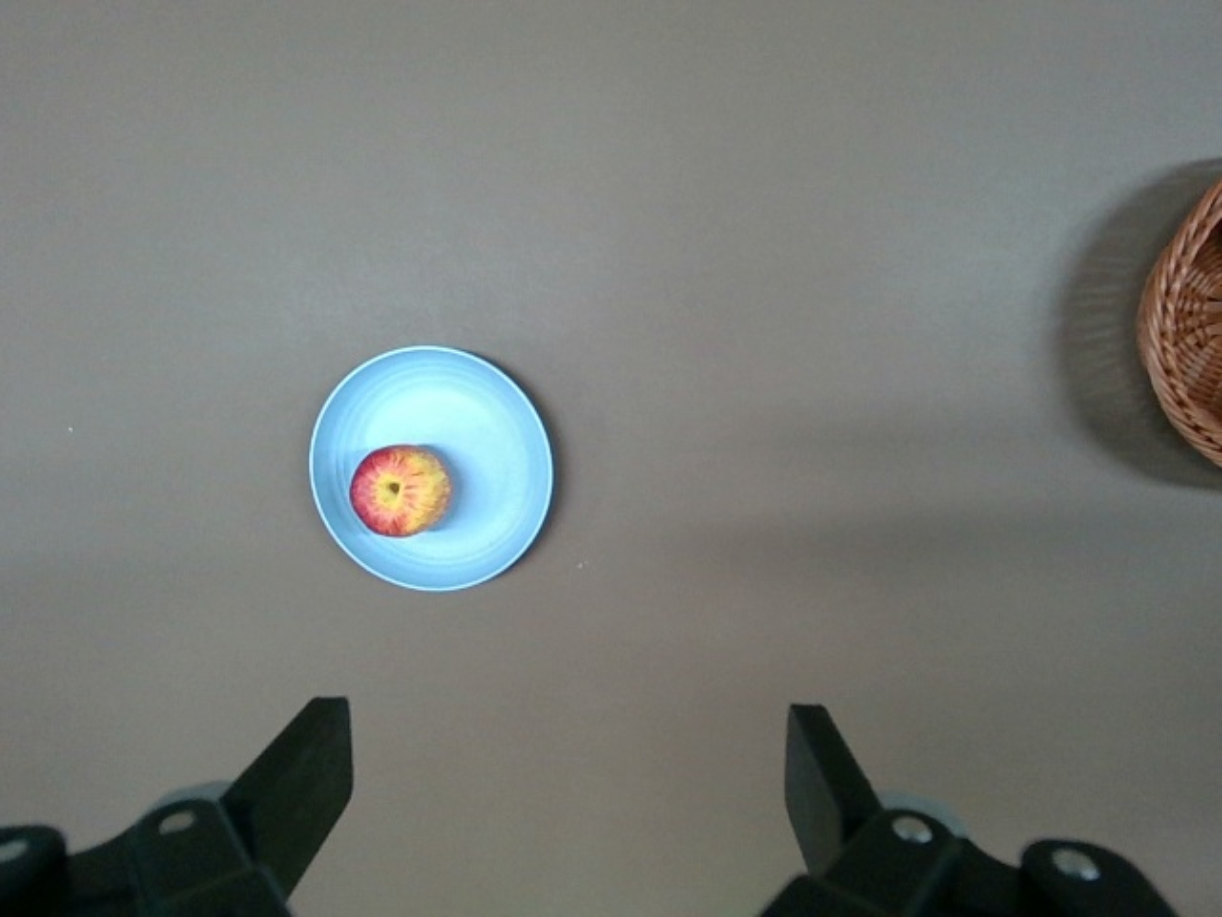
- the blue plate near [443, 400] width: 200 mm
- width of the apple near [401, 488] in scene: 76 mm
- the blue plate near [443, 400] depth value: 606 mm
- range to the apple near [401, 488]: 562 mm
